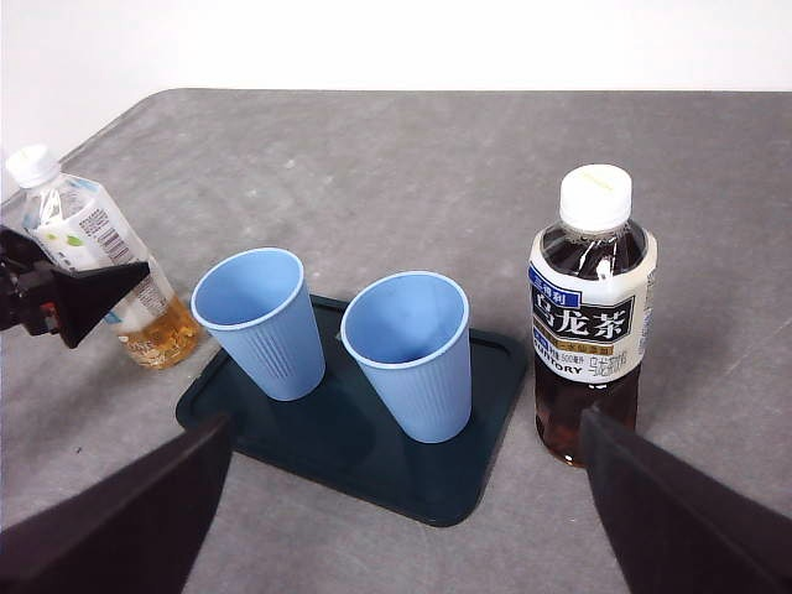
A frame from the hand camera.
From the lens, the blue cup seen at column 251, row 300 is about 444 millimetres away.
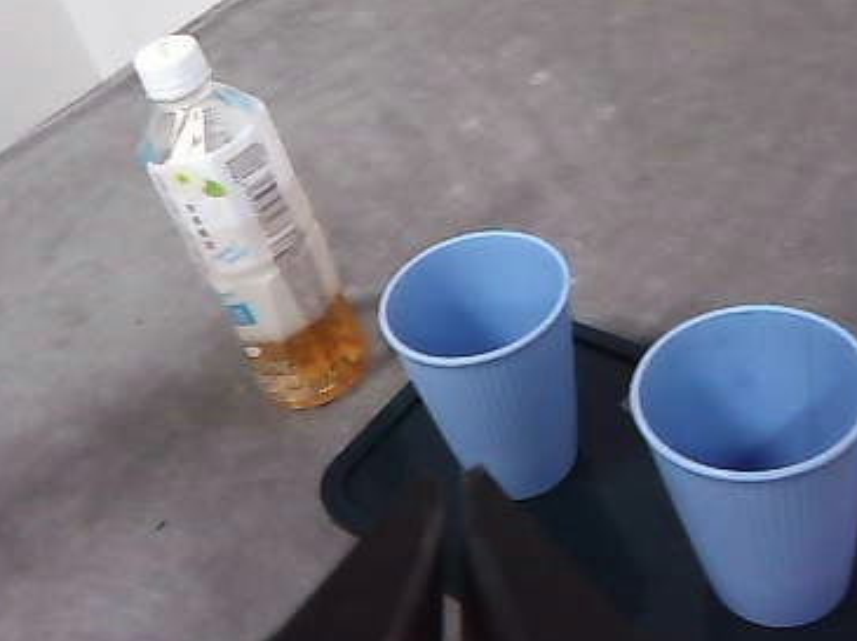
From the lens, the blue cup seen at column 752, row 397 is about 423 millimetres away.
